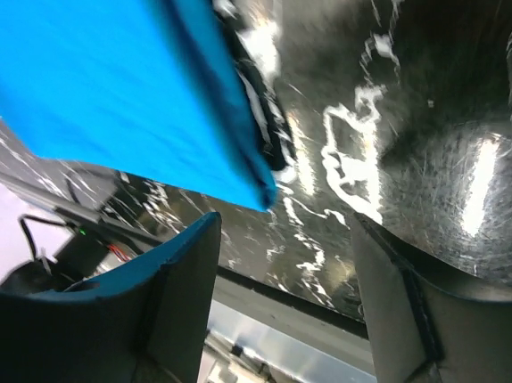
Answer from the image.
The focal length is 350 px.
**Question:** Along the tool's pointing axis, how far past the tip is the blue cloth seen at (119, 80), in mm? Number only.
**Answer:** 54

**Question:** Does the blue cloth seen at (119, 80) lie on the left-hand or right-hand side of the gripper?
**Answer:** left

